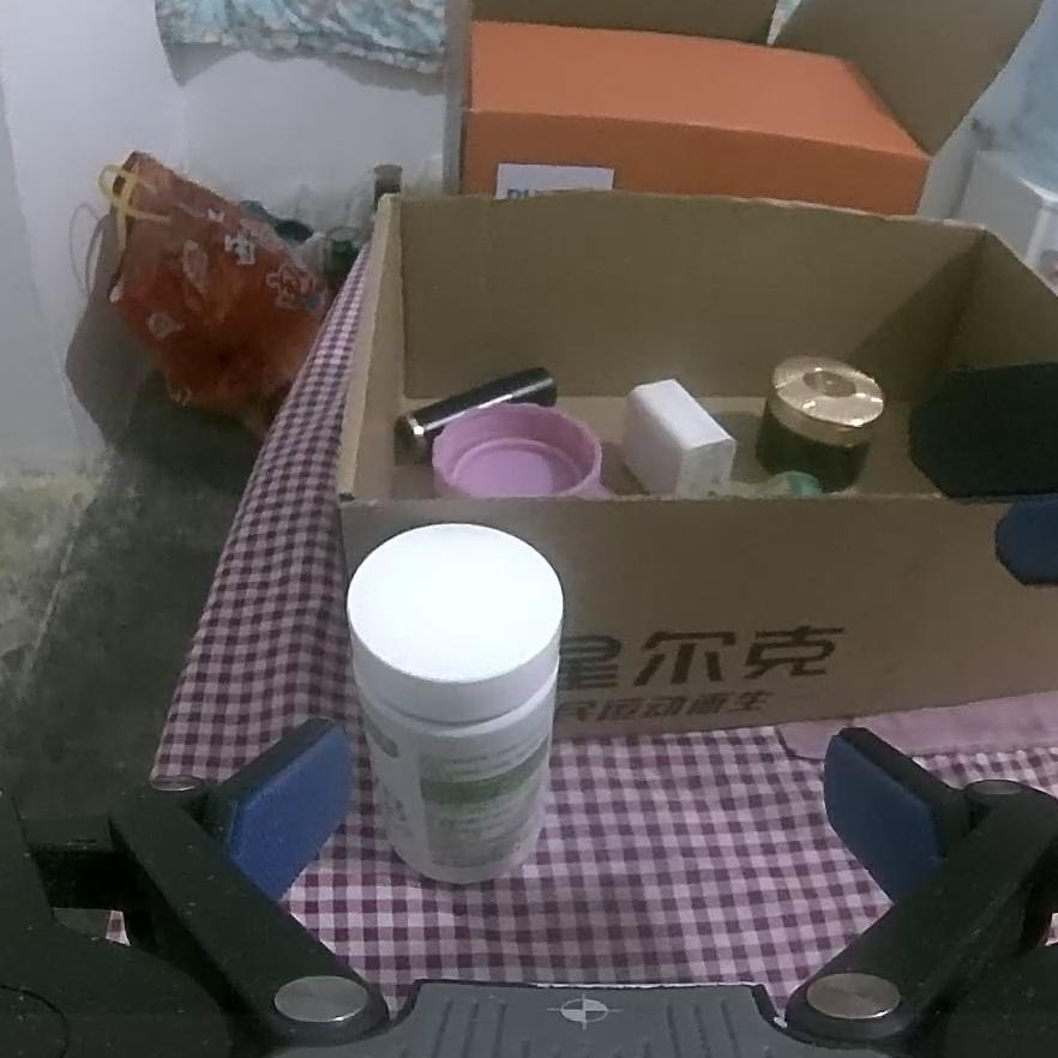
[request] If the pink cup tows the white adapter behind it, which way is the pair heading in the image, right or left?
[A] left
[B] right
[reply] [A]
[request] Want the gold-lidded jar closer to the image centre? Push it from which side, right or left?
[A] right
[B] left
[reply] [A]
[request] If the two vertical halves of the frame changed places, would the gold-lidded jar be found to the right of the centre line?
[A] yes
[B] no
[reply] [B]
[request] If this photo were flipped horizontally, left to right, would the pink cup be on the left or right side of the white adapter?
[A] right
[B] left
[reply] [A]
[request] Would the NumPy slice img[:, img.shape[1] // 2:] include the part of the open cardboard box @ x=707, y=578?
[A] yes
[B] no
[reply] [A]
